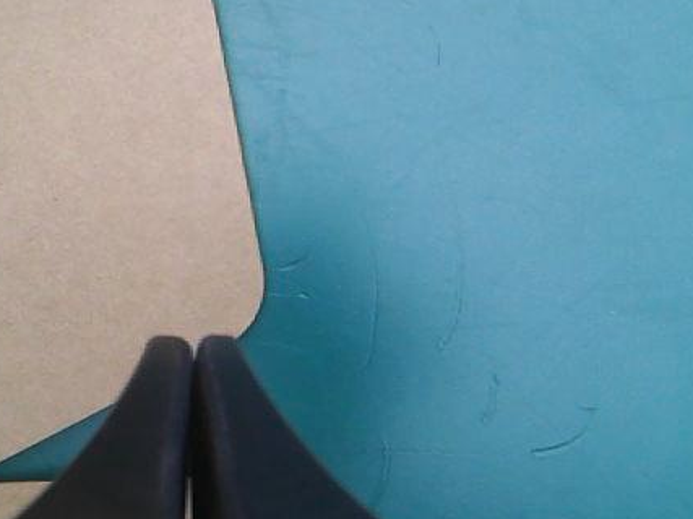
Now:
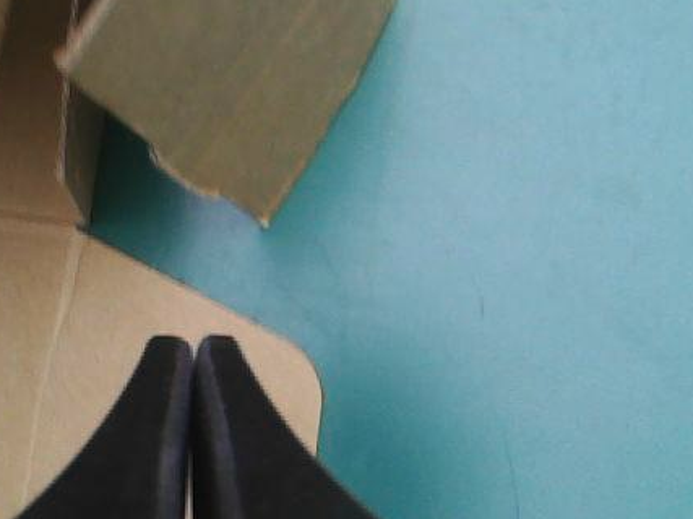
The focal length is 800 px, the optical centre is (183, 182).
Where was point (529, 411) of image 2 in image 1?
[480, 167]
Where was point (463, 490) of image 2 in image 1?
[402, 252]
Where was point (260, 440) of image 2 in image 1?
on the gripper
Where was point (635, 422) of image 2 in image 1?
[593, 177]
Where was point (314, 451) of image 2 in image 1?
[243, 215]
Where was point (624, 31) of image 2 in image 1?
out of view
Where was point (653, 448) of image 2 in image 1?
[610, 204]
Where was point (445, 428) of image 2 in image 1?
[388, 188]
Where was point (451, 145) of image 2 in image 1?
out of view
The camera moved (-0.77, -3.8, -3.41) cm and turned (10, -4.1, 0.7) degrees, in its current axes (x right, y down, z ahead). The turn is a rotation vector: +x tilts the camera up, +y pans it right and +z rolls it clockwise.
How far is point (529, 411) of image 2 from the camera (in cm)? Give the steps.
Match in image 1: (480, 167)
Lens distortion: small
Corrected for the turn = (480, 167) rotated by (-10, 4.1, -0.7) degrees = (552, 305)
Shift in y = 305 - 411 = -106 px
Pixels from centre = 305 - 182 = 123 px
Depth = (focal length * move down - pixels from centre * move ahead) / shift = (800 * (-3.8) - 123 * (-3.41)) / (-106) = (-3040 - (-419.43)) / (-106) = -2620.57 / (-106) = 24.7 cm
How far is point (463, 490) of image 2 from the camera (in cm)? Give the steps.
Match in image 1: (402, 252)
Lens distortion: small
Corrected for the turn = (402, 252) rotated by (-10, 4.1, -0.7) degrees = (475, 397)
Shift in y = 397 - 490 = -93 px
Pixels from centre = 397 - 182 = 215 px
Depth = (focal length * move down - pixels from centre * move ahead) / shift = (800 * (-3.8) - 215 * (-3.41)) / (-93) = (-3040 - (-733.15)) / (-93) = -2306.85 / (-93) = 24.8 cm
